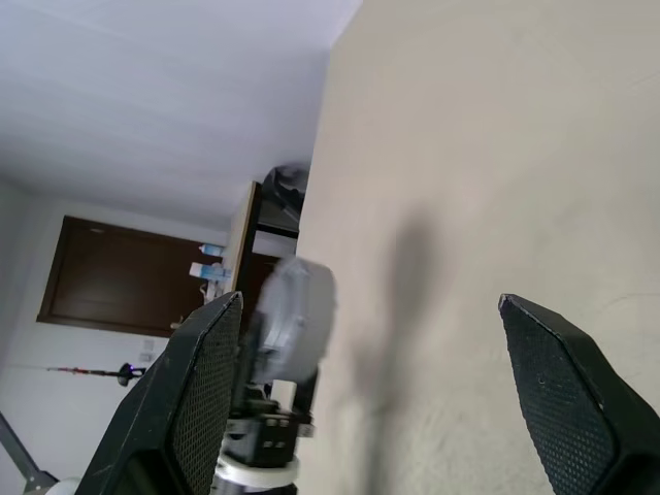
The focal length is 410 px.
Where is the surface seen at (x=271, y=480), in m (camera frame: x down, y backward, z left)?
(0.143, -0.244, 0.033)

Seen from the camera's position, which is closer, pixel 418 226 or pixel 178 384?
pixel 178 384

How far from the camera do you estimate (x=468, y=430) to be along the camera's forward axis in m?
0.214

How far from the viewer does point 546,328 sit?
0.081 metres

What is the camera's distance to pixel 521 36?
23.3 centimetres

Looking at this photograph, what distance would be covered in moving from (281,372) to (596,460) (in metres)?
0.194

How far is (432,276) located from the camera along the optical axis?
0.883ft

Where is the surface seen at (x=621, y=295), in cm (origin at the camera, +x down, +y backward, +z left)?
(1.9, -15.1, -11.2)

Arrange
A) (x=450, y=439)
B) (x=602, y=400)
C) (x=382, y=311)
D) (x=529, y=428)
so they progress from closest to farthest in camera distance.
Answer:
1. (x=602, y=400)
2. (x=529, y=428)
3. (x=450, y=439)
4. (x=382, y=311)

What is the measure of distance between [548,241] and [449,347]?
0.088 meters

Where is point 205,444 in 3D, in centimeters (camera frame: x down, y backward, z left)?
(3.7, -7.4, 2.2)

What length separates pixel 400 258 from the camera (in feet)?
1.025

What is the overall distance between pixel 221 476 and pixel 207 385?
0.666 feet

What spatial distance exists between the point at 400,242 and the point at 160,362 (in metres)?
0.261

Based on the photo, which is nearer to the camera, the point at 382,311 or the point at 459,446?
the point at 459,446

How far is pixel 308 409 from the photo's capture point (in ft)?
0.892

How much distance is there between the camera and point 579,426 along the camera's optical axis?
0.226 ft

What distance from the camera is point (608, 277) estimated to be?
156 mm

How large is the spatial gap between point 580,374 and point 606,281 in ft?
0.361

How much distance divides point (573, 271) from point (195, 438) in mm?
165

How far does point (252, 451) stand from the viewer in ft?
0.788

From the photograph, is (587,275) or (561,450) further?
(587,275)

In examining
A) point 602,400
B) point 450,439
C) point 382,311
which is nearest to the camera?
point 602,400
